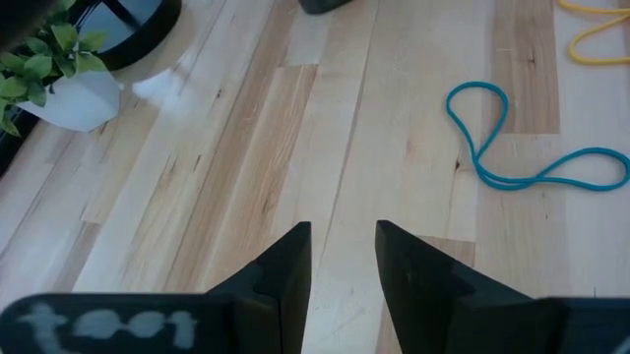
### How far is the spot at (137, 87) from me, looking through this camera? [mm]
~382 mm

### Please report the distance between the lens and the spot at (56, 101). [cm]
~31.5 cm

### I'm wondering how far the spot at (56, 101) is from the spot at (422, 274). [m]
~0.387 m

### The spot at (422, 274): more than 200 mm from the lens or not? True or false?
False

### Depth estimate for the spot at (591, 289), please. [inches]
~6.1 in

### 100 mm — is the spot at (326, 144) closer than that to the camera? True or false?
False

